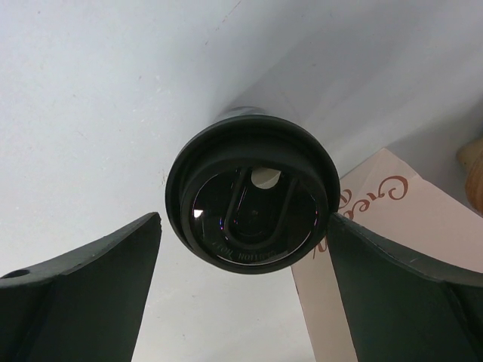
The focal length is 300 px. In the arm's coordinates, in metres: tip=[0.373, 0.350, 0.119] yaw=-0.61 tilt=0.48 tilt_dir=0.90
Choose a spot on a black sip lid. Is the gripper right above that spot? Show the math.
Black sip lid: at (253, 188)
Spot straight below the gripper: (242, 216)
Gap right in the image ≈ 0.005 m
Gap up in the image ≈ 0.018 m
Image right, in the arm's axes = (cos(yaw), sin(yaw)) = (cos(-0.61), sin(-0.61)) = (0.820, -0.573)
Image up, in the arm's axes = (-sin(yaw), cos(yaw)) = (0.573, 0.820)
Move = gap right * image right + gap up * image up = 0.005 * (0.820, -0.573) + 0.018 * (0.573, 0.820) = (0.014, 0.012) m
Target = tip + move = (0.373, 0.350) + (0.014, 0.012) = (0.387, 0.362) m
Length of the move = sqrt(0.014^2 + 0.012^2) = 0.018 m
Lined up (within 0.02 m)? 0.018 < 0.02, so yes
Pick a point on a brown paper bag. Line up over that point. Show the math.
Brown paper bag: at (386, 197)
Spot straight below the gripper: (242, 216)
Gap right in the image ≈ 0.097 m
Gap up in the image ≈ -0.013 m (as if seen from straight overhead; perspective puts the point's pixel above the landing spot)
Image right, in the arm's axes = (cos(yaw), sin(yaw)) = (cos(-0.61), sin(-0.61)) = (0.820, -0.573)
Image up, in the arm's axes = (-sin(yaw), cos(yaw)) = (0.573, 0.820)
Move = gap right * image right + gap up * image up = 0.097 * (0.820, -0.573) + (-0.013) * (0.573, 0.820) = (0.072, -0.066) m
Target = tip + move = (0.373, 0.350) + (0.072, -0.066) = (0.445, 0.284) m
Length of the move = sqrt(0.072^2 + (-0.066)^2) = 0.098 m
Already lined up (within 0.02 m)? 0.098 >= 0.02, so no
